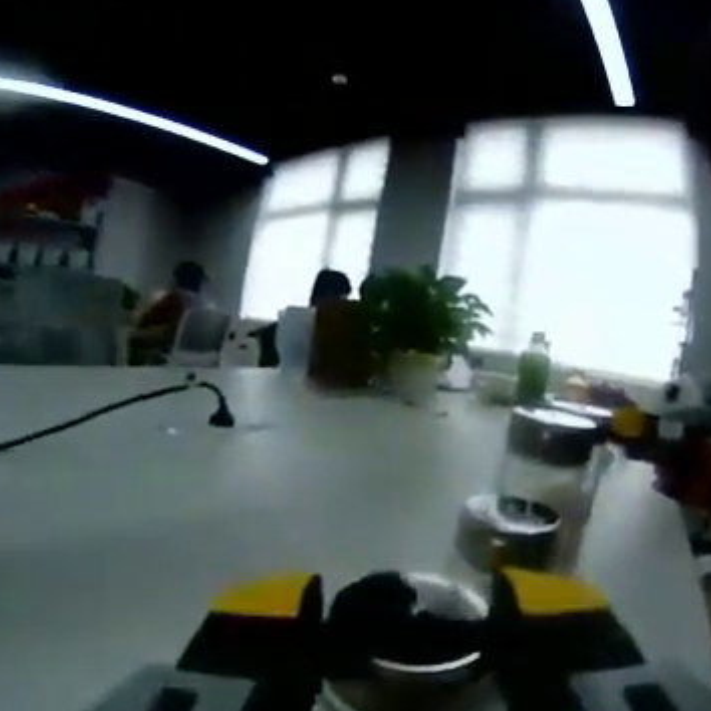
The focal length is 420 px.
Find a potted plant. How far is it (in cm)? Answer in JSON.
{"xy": [424, 314], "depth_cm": 109.4}
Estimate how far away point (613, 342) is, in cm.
231.7
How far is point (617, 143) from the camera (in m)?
2.199
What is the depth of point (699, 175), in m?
1.911
